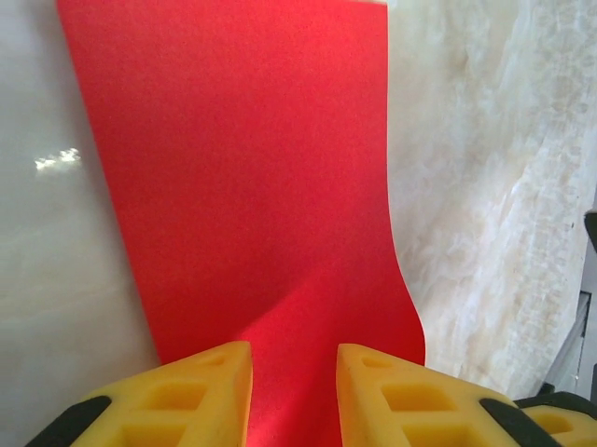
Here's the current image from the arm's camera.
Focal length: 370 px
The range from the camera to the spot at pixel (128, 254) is 0.080 metres.
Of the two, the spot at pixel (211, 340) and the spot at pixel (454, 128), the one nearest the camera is the spot at pixel (211, 340).
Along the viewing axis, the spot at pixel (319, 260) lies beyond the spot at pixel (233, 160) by 0.028 metres.
